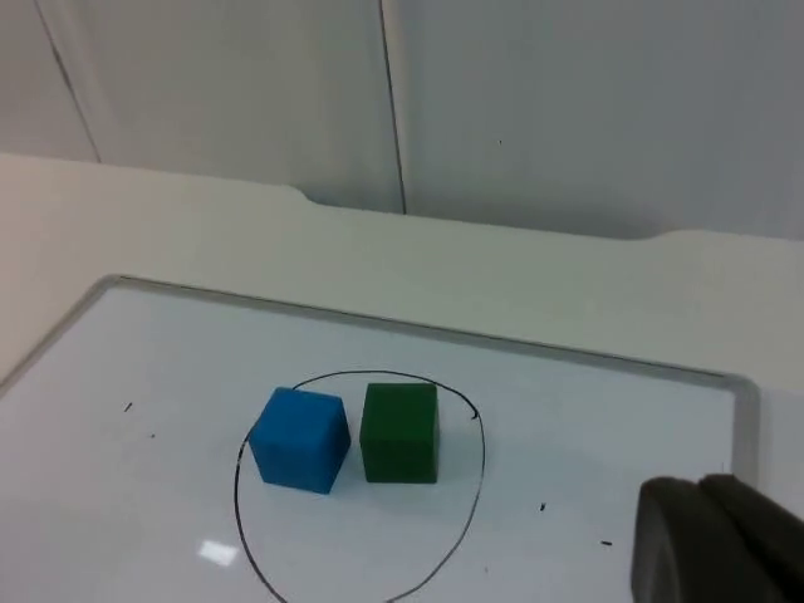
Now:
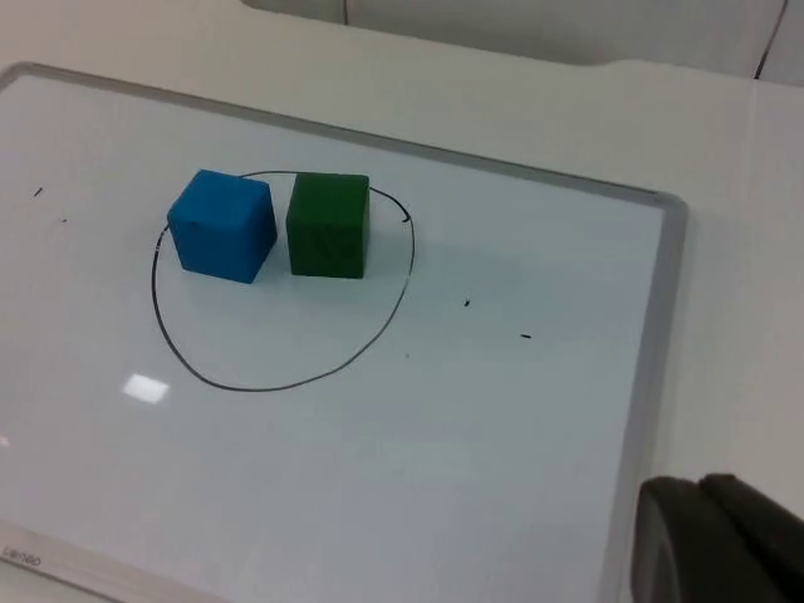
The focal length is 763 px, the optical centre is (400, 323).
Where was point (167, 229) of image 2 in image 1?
[247, 441]
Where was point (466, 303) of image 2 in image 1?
[542, 507]
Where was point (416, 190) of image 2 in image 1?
[481, 383]
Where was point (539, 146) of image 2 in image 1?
[599, 329]
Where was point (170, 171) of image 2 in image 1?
[247, 378]
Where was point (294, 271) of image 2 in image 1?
[369, 479]
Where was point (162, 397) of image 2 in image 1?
out of view
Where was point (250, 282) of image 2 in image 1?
[327, 492]
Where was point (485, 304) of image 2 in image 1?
[560, 508]
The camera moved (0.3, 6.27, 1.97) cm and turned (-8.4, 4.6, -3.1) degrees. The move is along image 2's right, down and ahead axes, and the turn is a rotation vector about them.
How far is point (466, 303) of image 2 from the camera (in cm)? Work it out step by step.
Match in image 1: (542, 507)
Lens distortion: small
Corrected for the turn = (542, 507) rotated by (8.4, -4.6, 3.1) degrees = (470, 396)
Shift in y = 396 − 303 = 93 px
Pixels from centre = 396 − 323 = 73 px
Depth = (focal length × move down − pixels from centre × move ahead) / shift = (763 × 6.27 − 73 × 1.97) / 93 = (4784.01 − 143.81) / 93 = 4640.2 / 93 = 49.9 cm
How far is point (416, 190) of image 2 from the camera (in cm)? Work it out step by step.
Match in image 1: (481, 383)
Lens distortion: small
Corrected for the turn = (481, 383) rotated by (8.4, -4.6, 3.1) degrees = (419, 274)
Shift in y = 274 − 190 = 84 px
Pixels from centre = 274 − 323 = -49 px
Depth = (focal length × move down − pixels from centre × move ahead) / shift = (763 × 6.27 − (-49) × 1.97) / 84 = (4784.01 − (-96.53)) / 84 = 4880.54 / 84 = 58.1 cm
